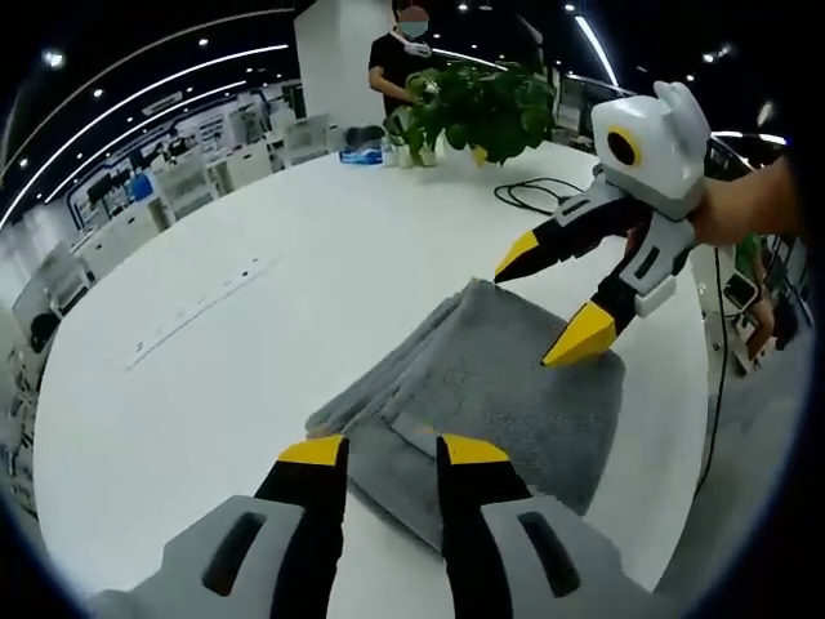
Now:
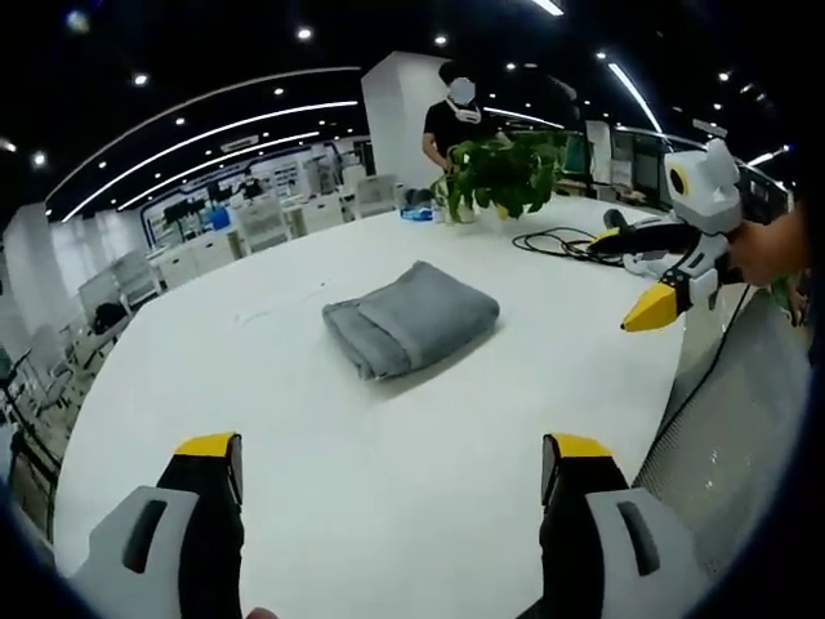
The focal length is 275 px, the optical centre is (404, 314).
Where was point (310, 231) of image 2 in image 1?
[236, 186]
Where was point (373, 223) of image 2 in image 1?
[308, 171]
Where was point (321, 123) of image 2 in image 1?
[248, 70]
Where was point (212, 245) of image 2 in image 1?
[134, 220]
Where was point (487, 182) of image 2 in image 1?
[463, 118]
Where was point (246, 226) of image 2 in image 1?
[169, 190]
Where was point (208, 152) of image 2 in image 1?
[129, 119]
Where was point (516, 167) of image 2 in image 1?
[503, 102]
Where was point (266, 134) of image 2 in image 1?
[190, 90]
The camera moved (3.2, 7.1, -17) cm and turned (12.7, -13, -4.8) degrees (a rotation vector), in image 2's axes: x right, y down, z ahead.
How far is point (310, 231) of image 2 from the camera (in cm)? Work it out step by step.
Match in image 1: (236, 186)
Lens distortion: too large to triangulate
Depth by eye ~ 255.8 cm
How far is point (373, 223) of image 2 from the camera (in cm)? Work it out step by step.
Match in image 1: (308, 171)
Lens distortion: too large to triangulate
Depth by eye ~ 104.2 cm
